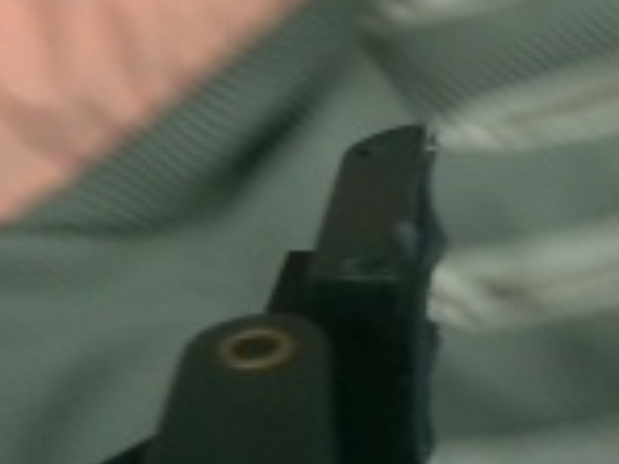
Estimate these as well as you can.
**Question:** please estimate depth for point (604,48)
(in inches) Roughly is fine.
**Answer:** 6 inches

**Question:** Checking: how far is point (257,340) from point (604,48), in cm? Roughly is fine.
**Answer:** 12 centimeters

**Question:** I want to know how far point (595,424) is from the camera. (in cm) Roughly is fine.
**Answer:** 14 centimeters

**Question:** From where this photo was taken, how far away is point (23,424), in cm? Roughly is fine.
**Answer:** 16 centimeters

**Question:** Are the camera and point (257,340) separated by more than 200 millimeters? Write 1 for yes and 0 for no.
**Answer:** 0

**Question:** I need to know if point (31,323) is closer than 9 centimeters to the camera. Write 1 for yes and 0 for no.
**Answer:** 0

